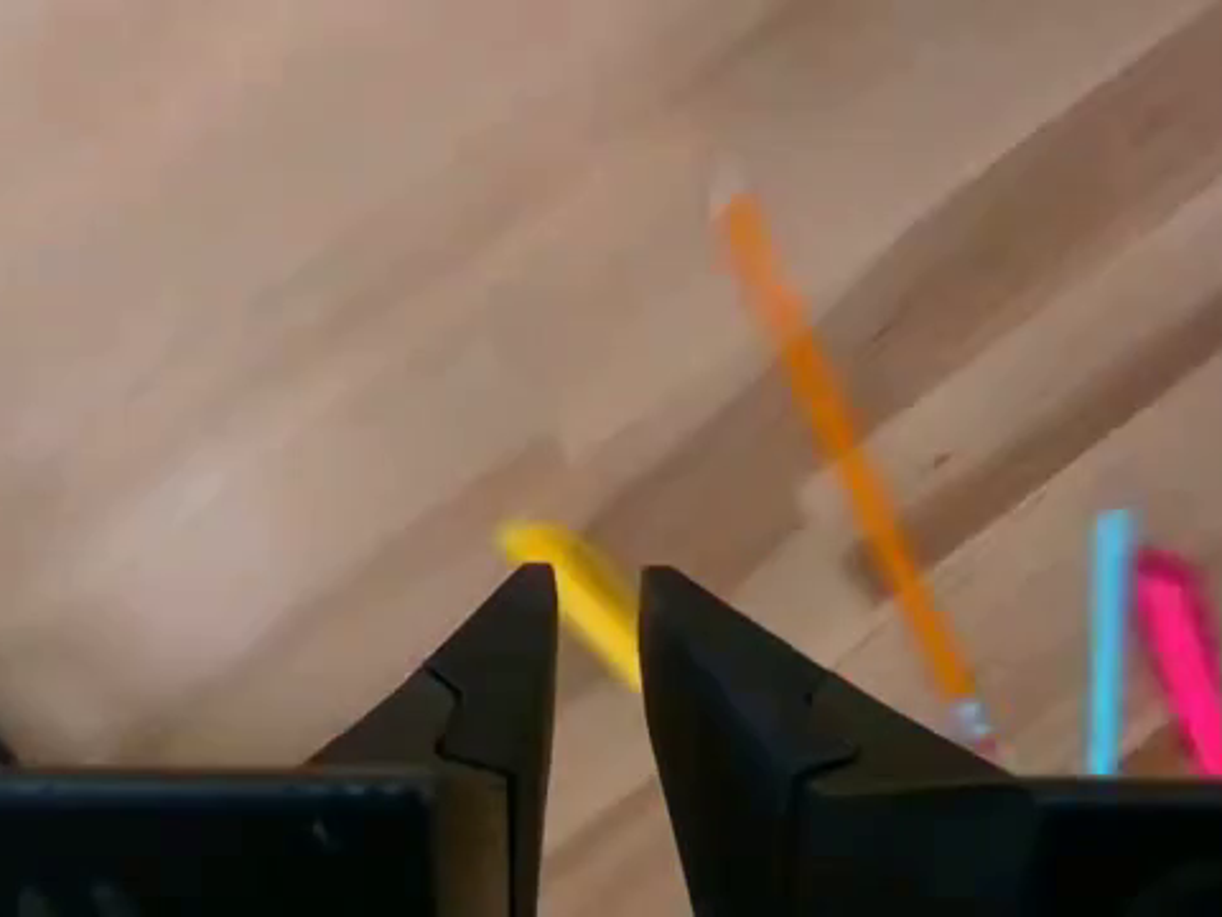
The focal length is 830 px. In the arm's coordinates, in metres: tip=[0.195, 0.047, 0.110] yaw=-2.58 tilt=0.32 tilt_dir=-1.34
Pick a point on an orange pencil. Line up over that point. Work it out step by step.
Orange pencil: at (739, 220)
Where the gripper would land: (524, 514)
Error right in the image ≈ 0.059 m
Error up in the image ≈ 0.080 m
Image right, in the arm's axes = (cos(yaw), sin(yaw)) = (cos(-2.58), sin(-2.58)) = (-0.846, -0.533)
Image up, in the arm's axes = (-sin(yaw), cos(yaw)) = (0.533, -0.846)
Move = error right × image right + error up × image up = 0.059 × (-0.846, -0.533) + 0.080 × (0.533, -0.846) = (-0.007, -0.099) m
Target = tip + move = (0.195, 0.047) + (-0.007, -0.099) = (0.188, -0.052) m
Length of the move = √((-0.007)² + (-0.099)²) = 0.099 m
Lined up to begin with (within 0.02 m)? 0.099 ≥ 0.02, so no
